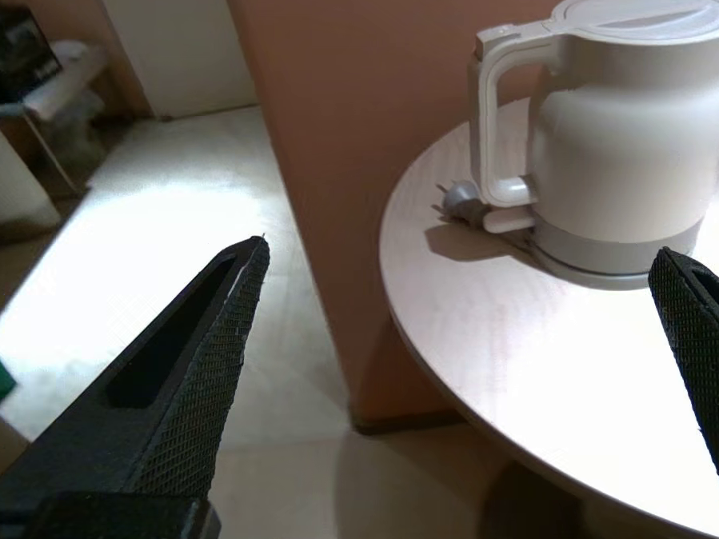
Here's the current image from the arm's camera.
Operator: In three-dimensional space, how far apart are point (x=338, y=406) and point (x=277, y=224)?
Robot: about 922 mm
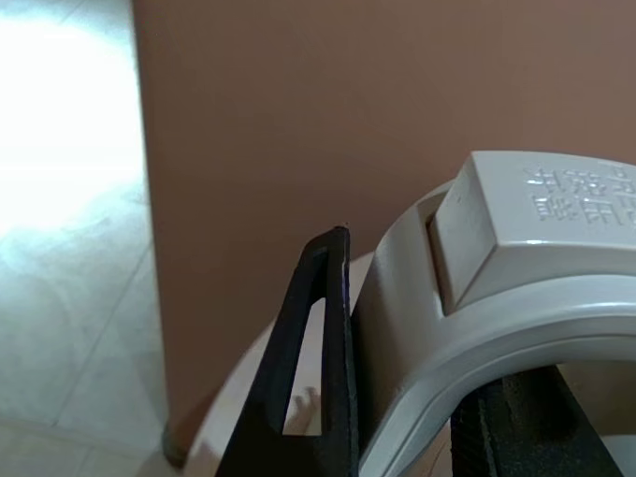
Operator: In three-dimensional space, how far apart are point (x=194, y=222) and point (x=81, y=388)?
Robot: about 717 mm
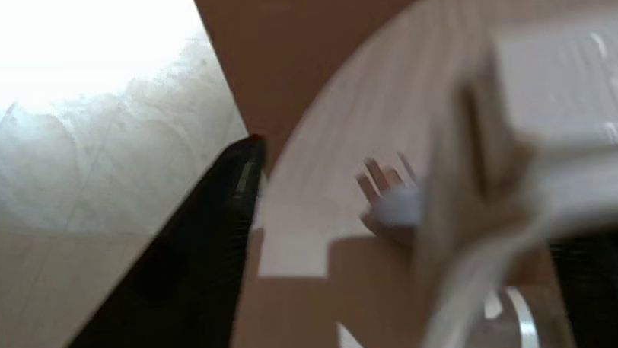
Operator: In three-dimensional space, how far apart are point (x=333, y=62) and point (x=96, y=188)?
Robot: about 922 mm
